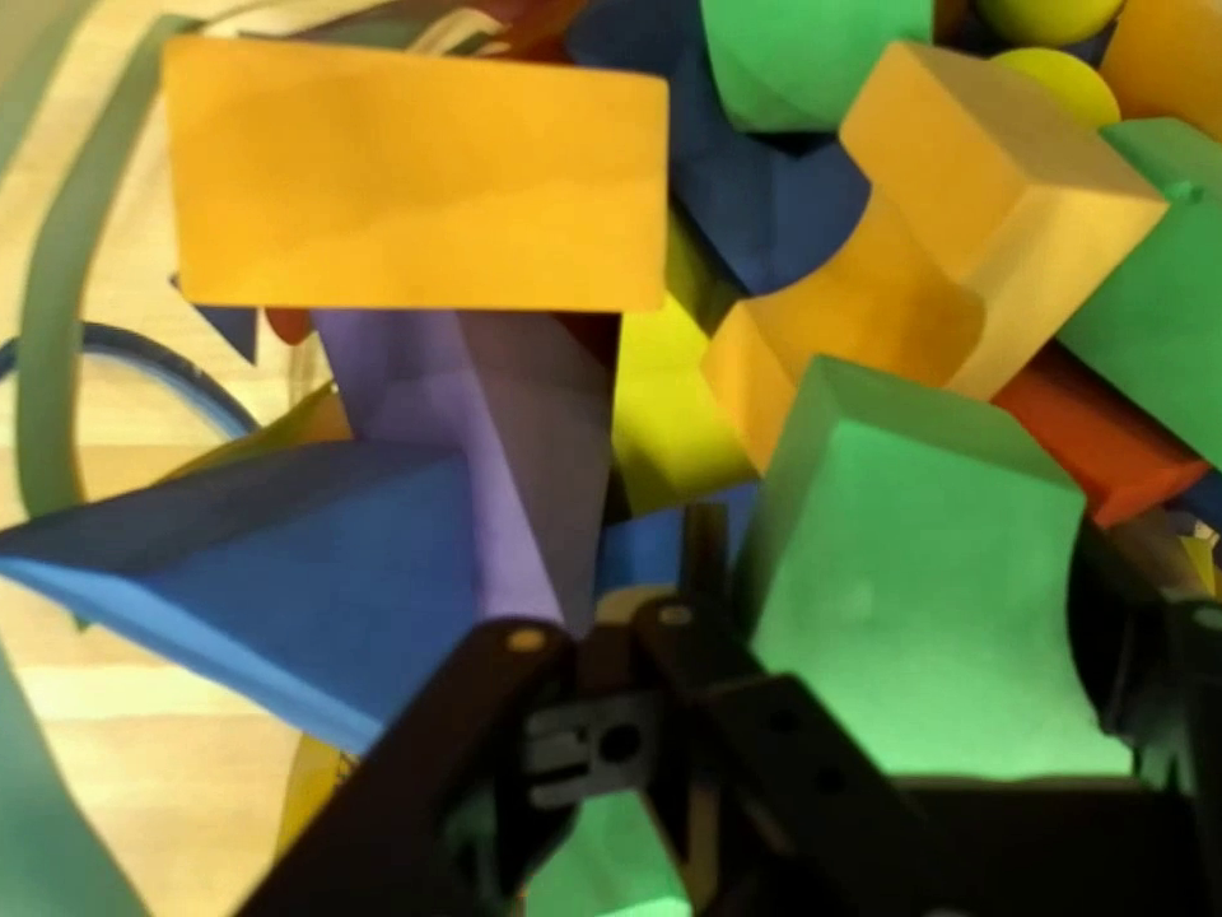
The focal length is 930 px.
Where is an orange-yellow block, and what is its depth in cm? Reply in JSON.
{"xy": [402, 180], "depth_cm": 14.2}
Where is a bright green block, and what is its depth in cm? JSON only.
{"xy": [905, 555], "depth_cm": 13.5}
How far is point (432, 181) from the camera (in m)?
0.143
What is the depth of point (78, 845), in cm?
14.8
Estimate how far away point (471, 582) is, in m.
0.191
